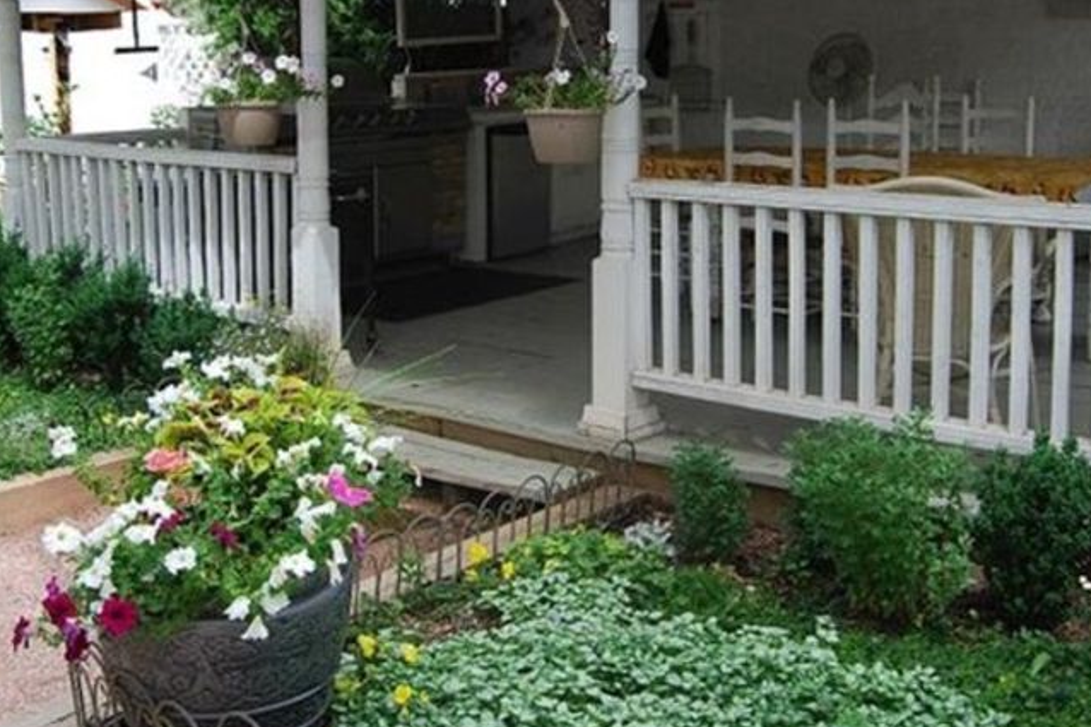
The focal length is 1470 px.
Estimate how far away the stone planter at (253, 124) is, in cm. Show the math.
Edges: (218, 123), (281, 123)
Physical size: about 28.9 cm
Size in pixels = 281 - 218 = 63 px
Distance = focal length * physical size / size in pixels = 1470 * 28.9 / 63 = 674.3 cm
